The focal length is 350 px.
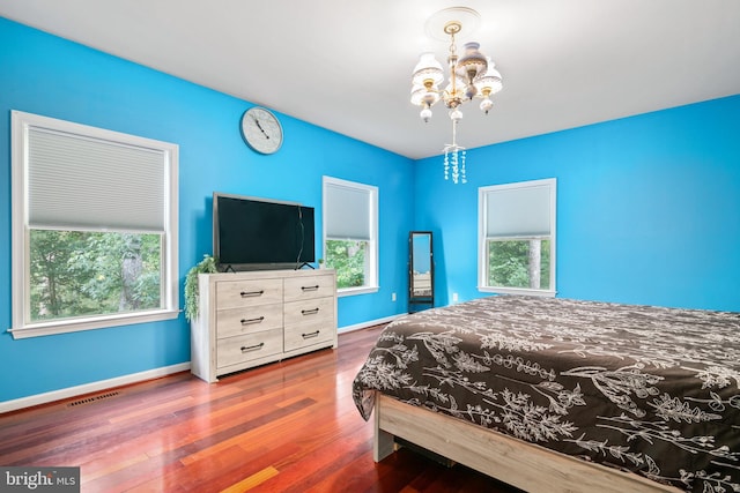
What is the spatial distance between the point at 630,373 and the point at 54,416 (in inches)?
126

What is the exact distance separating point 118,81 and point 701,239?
17.8 ft

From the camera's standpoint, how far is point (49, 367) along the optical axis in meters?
2.47

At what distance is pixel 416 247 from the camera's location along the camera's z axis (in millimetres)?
5406

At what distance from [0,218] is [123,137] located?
3.09 feet

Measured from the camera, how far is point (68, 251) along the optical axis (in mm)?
2631

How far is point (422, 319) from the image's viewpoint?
1888 millimetres

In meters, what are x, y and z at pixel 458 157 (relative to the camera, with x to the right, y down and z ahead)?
(1.27, -1.27, 5.03)

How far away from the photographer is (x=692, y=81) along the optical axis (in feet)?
9.98

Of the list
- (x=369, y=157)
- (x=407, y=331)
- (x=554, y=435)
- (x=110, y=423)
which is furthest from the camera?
(x=369, y=157)

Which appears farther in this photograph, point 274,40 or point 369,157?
point 369,157

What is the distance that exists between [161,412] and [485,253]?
13.6 ft

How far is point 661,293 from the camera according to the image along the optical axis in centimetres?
368

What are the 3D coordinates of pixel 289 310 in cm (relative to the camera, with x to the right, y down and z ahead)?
(-79, 63, 346)

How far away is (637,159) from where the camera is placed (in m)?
3.82

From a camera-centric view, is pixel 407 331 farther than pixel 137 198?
No

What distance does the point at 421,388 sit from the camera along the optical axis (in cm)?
164

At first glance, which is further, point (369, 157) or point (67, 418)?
point (369, 157)

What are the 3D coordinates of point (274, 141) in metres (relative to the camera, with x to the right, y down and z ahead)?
(-1.02, -1.12, 3.76)

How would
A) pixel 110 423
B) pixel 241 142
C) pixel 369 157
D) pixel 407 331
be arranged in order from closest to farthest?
1. pixel 407 331
2. pixel 110 423
3. pixel 241 142
4. pixel 369 157

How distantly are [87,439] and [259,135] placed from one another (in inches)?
111

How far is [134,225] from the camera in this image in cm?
287

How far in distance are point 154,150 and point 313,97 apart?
150 cm
